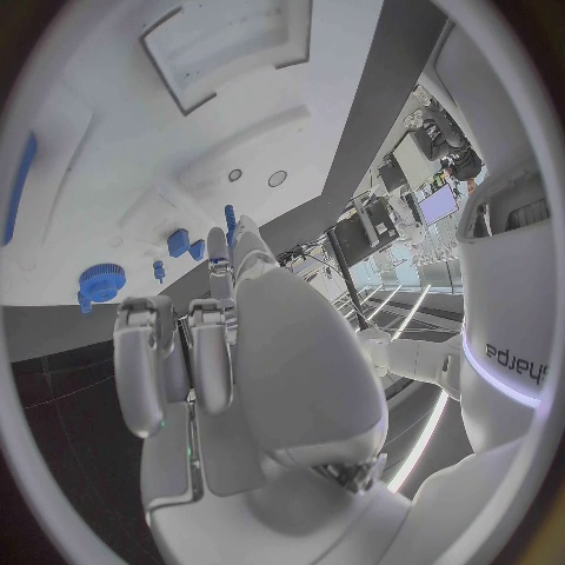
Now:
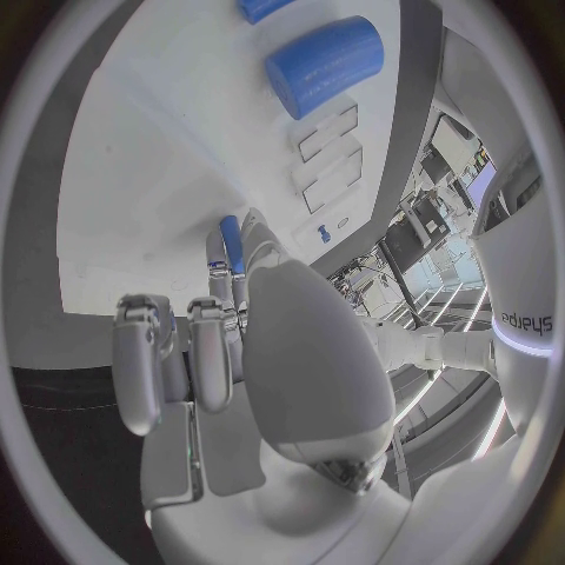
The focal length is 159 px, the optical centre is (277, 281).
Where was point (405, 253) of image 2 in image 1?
[352, 249]
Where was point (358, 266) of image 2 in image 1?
[302, 254]
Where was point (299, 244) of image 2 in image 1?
[202, 202]
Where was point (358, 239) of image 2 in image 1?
[304, 220]
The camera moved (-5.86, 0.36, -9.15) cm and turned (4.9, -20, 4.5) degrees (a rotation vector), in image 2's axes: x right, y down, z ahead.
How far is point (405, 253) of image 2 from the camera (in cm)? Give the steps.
Match in image 1: (352, 249)
Lens distortion: too large to triangulate
Depth by eye ~ 108.6 cm
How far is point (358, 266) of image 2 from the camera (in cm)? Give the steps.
Match in image 1: (302, 254)
Lens distortion: too large to triangulate
Depth by eye ~ 64.4 cm
